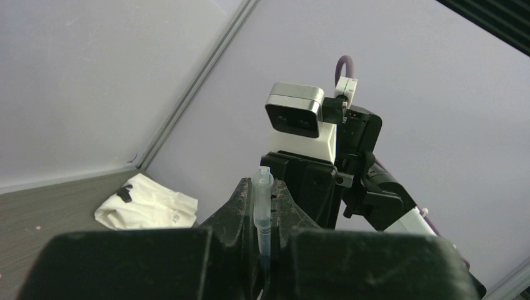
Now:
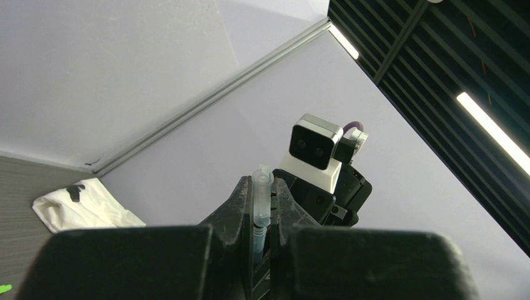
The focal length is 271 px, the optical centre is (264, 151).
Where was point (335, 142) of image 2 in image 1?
[317, 109]
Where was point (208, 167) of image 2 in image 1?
[234, 129]
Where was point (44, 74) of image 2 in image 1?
[42, 104]
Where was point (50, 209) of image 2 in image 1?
[110, 215]
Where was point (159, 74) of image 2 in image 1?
[148, 57]
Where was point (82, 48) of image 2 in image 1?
[60, 66]
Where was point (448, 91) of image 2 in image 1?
out of view
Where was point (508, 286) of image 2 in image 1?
out of view
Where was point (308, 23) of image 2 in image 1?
out of view
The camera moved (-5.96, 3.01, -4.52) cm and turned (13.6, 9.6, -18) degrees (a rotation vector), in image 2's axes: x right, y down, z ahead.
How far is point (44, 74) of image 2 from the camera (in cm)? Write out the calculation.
Same point in image 1: (42, 104)
Lens distortion: small
With the camera's turn undone = (42, 104) rotated by (-13.6, -9.6, 18) degrees = (-12, 84)
Parallax in x = -12 − 44 = -56 px
Pixels from centre = -12 − 264 = -276 px
Depth = (focal length × move right − pixels from centre × move ahead) / parallax = (271 × (-5.96) − (-276) × (-4.52)) / (-56) = (-1615.16 − 1247.52) / (-56) = -2862.68 / (-56) = 51.1 cm
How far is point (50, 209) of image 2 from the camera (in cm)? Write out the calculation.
Same point in image 1: (110, 215)
Lens distortion: small
With the camera's turn undone = (110, 215) rotated by (-13.6, -9.6, 18) degrees = (2, 229)
Parallax in x = 2 − 50 = -48 px
Pixels from centre = 2 − 264 = -262 px
Depth = (focal length × move right − pixels from centre × move ahead) / parallax = (271 × (-5.96) − (-262) × (-4.52)) / (-48) = (-1615.16 − 1184.24) / (-48) = -2799.4 / (-48) = 58.3 cm
